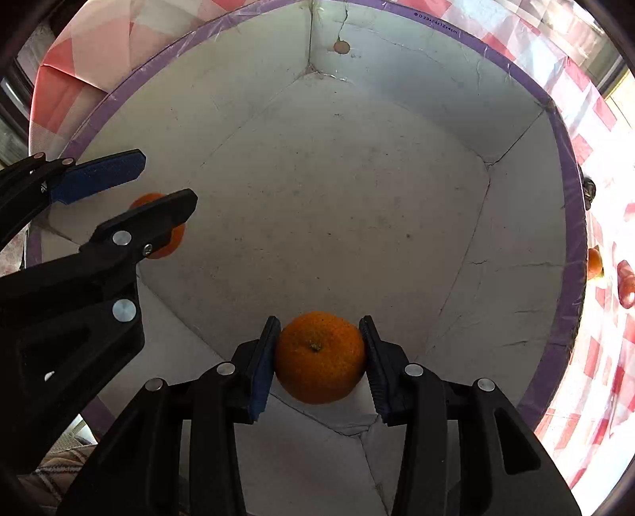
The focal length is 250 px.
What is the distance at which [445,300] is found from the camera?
165 millimetres

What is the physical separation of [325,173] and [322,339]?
0.138m

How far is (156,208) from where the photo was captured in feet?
0.267

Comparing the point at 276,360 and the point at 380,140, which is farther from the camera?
the point at 380,140

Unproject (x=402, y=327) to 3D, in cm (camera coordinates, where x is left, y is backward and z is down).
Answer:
(-5.9, -16.0, 4.8)

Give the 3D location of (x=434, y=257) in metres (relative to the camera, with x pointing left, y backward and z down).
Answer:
(-0.089, -0.173, -0.001)

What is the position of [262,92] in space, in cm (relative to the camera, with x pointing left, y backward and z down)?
(5.5, -20.1, -16.6)

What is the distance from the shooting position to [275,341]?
0.340 feet

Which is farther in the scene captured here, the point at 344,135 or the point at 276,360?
the point at 344,135

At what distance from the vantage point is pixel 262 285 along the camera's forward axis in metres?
0.164

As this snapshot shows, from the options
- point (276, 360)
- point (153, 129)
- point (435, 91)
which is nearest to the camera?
point (276, 360)

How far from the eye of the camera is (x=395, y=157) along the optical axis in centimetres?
19.4

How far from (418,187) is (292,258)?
11.8cm

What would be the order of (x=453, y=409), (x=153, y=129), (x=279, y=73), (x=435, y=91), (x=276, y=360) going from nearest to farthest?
(x=453, y=409)
(x=276, y=360)
(x=153, y=129)
(x=435, y=91)
(x=279, y=73)

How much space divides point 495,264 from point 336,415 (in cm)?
14.7

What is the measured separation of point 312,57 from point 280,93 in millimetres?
53

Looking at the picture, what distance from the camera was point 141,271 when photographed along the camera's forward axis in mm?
163

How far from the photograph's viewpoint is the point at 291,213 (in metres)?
0.179

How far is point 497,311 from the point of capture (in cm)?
10.6

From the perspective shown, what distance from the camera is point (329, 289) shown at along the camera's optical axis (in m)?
0.165

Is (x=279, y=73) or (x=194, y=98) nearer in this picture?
(x=194, y=98)

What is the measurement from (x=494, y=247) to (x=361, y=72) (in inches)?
7.76

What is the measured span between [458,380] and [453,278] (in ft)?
0.296
